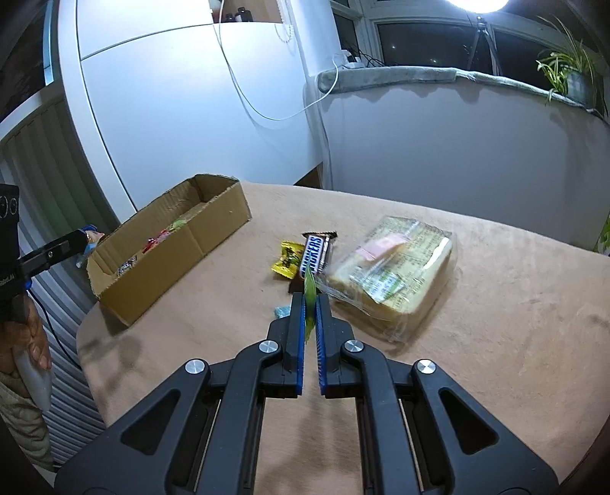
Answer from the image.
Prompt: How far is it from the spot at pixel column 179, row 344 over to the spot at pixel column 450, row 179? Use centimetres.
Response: 74.2 cm

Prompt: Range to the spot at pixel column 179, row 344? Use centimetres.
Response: 19.8 cm

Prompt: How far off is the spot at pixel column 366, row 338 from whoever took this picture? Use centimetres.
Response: 17.5 cm

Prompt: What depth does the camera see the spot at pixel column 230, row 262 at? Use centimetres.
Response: 28.3 cm

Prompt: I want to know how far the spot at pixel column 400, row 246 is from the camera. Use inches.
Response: 7.7 in

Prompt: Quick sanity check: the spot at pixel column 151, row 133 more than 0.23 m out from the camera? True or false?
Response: true

